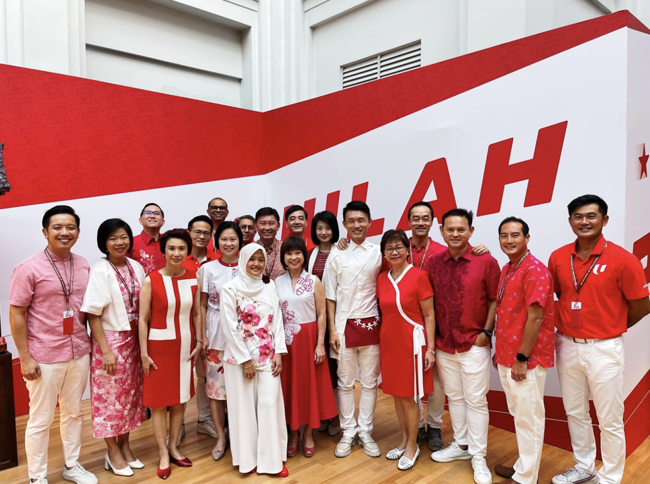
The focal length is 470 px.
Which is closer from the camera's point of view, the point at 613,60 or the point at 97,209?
the point at 613,60

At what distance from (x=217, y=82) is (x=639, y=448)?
236 inches

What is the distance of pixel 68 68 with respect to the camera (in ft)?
15.9

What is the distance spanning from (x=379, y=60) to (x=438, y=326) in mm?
4138

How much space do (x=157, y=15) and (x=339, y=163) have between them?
325 centimetres

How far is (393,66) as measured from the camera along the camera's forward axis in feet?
18.9

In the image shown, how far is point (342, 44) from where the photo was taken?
6.20 m

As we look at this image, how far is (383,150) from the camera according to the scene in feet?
13.5

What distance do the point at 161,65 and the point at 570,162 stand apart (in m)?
4.92

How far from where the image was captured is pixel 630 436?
2941mm

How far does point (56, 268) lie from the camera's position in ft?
8.39

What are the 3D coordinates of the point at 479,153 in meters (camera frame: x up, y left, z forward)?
(0.64, -1.12, 3.45)

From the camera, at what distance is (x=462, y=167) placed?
3.55 metres

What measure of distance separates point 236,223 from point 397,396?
1.46 m

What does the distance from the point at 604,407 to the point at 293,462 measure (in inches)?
68.8

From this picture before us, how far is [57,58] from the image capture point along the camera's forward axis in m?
4.77

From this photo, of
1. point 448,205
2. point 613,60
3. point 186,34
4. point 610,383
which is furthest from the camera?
point 186,34

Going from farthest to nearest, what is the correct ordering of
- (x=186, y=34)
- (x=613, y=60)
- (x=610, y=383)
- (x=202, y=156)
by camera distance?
(x=186, y=34) > (x=202, y=156) > (x=613, y=60) > (x=610, y=383)

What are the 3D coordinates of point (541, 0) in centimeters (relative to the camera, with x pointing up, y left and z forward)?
(235, -211, 460)

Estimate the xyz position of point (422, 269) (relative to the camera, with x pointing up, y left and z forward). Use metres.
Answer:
(-0.17, -0.60, 2.92)

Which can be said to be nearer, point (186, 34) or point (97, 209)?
point (97, 209)

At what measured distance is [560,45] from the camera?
3.03 meters

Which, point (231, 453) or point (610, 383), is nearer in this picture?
point (610, 383)
